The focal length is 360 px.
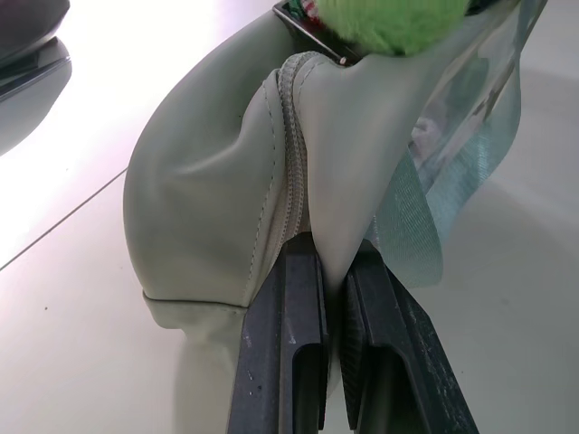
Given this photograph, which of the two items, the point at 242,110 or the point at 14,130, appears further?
the point at 14,130

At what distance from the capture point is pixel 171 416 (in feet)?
0.587

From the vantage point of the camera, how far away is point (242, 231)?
0.343 feet

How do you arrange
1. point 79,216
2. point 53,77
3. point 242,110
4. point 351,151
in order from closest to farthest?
point 351,151 → point 242,110 → point 79,216 → point 53,77

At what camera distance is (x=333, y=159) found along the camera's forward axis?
82mm

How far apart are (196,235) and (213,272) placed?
15 mm

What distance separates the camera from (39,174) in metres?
0.261

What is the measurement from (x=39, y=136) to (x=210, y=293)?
0.849 feet

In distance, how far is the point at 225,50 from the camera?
112 millimetres

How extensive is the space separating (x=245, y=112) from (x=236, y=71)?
18 mm

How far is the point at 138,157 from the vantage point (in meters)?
0.107

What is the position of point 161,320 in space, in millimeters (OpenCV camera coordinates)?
(-49, 39, 134)

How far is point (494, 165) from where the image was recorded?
0.704 ft

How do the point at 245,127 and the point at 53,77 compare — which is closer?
the point at 245,127

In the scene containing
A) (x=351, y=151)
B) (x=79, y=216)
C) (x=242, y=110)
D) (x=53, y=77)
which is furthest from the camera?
(x=53, y=77)

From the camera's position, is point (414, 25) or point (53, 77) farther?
point (53, 77)

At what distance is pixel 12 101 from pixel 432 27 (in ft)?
1.185

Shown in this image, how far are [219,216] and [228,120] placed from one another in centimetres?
2.9

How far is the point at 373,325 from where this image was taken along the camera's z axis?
2.49 inches

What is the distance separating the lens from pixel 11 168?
0.264 m

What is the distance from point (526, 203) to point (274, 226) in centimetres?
25.1

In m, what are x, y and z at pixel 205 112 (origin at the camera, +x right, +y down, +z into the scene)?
(-0.025, -0.032, 0.106)

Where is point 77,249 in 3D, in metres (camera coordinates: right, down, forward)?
(-0.137, 0.020, 0.227)
